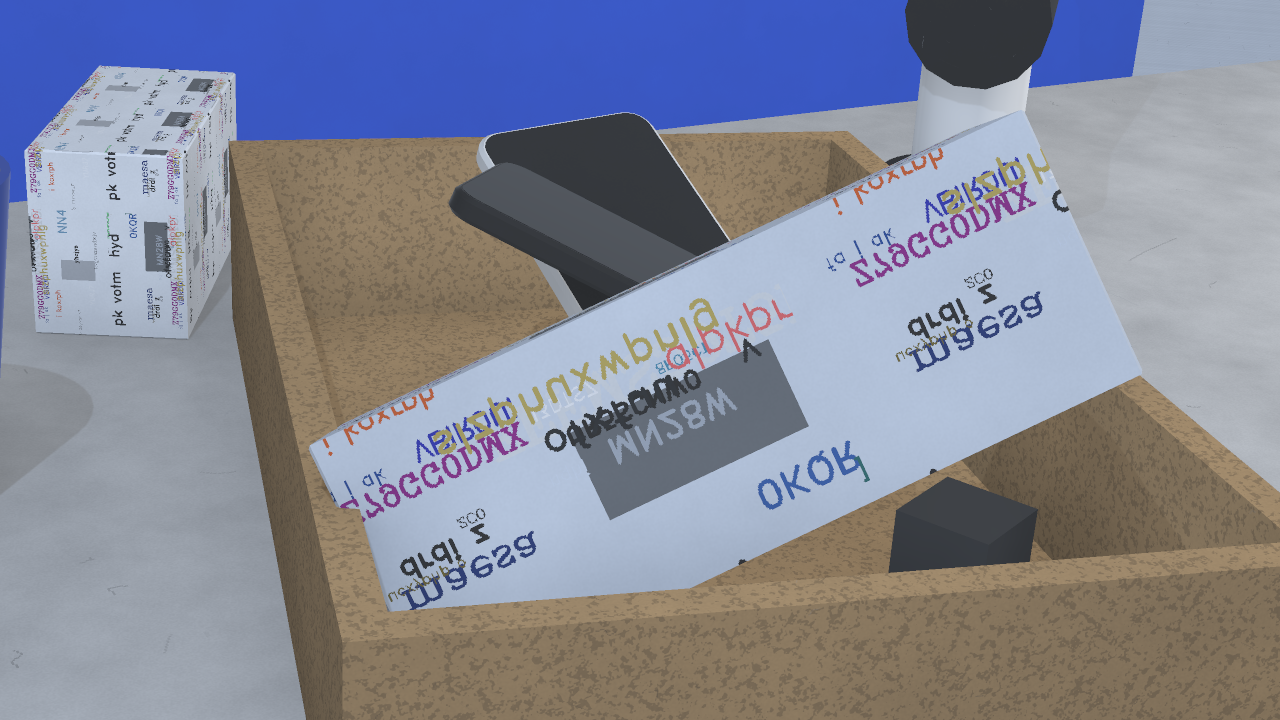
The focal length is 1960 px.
The camera sees the box seen at (743, 390) at a depth of 497mm.
The distance from the camera to pixel (446, 127) is 1204mm.
The estimated depth of pixel (54, 592) from the camera is 593mm.
